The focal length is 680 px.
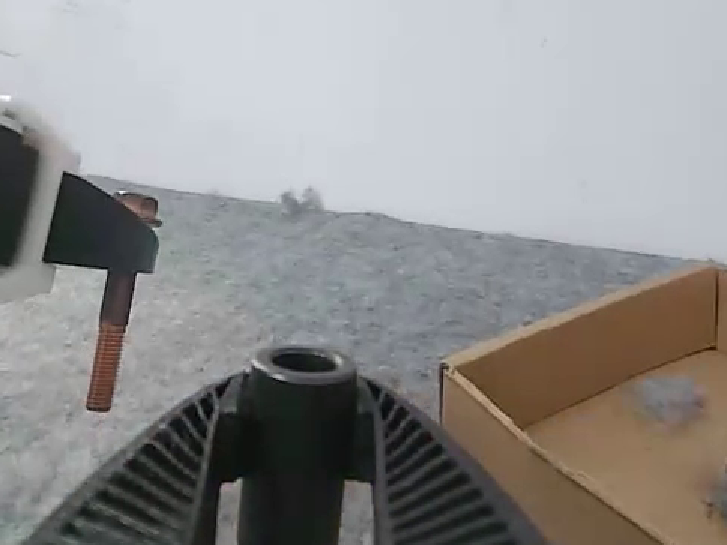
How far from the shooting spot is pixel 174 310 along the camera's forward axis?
1.249ft

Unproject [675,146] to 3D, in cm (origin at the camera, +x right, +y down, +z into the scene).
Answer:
(17.4, -7.1, 38.4)

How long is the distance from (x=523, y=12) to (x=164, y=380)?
290 millimetres

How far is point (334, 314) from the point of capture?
0.364m

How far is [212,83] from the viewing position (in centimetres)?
55.4

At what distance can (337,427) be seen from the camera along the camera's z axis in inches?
4.40

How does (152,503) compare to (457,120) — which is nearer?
(152,503)

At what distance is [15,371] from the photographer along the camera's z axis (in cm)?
33.1

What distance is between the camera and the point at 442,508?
0.089 meters

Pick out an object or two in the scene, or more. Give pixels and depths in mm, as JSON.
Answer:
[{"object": "plain white wall", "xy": [478, 59], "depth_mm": 425}]

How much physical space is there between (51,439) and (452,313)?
0.649 ft

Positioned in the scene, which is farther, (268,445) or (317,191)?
(317,191)

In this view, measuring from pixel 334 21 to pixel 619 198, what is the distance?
0.745 feet

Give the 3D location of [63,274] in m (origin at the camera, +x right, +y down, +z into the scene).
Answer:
(-0.199, 0.001, 0.445)

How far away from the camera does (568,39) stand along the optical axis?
393 mm

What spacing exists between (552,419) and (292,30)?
0.350 metres

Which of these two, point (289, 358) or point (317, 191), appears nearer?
point (289, 358)

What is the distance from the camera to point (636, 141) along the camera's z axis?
0.394 m
